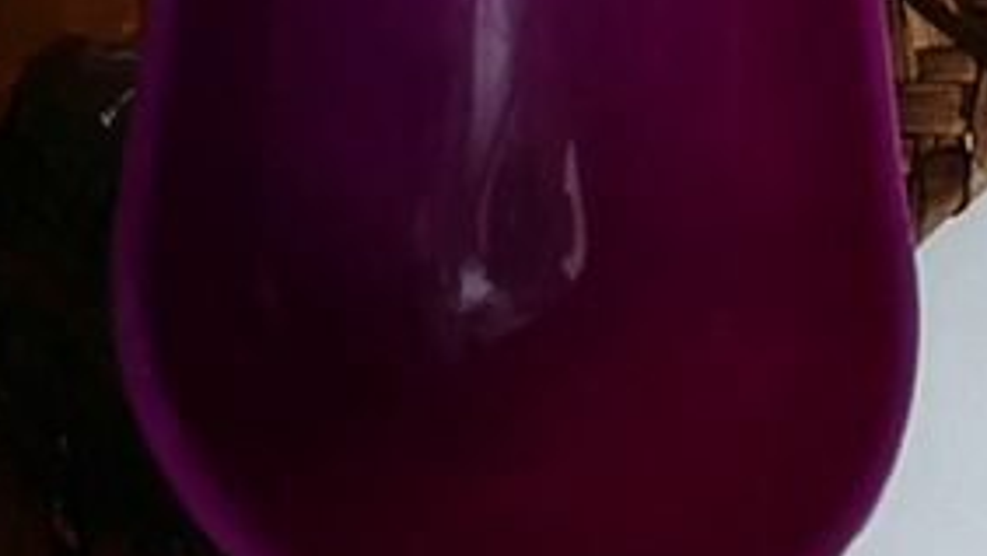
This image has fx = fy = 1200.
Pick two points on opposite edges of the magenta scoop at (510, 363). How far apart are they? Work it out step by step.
True span ~ 5.5 cm
Edge pixels: (120, 363), (915, 363)
Span in the image = 915 - 120 = 795 px
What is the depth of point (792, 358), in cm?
8.4
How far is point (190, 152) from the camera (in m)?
0.086
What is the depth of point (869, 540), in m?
0.439
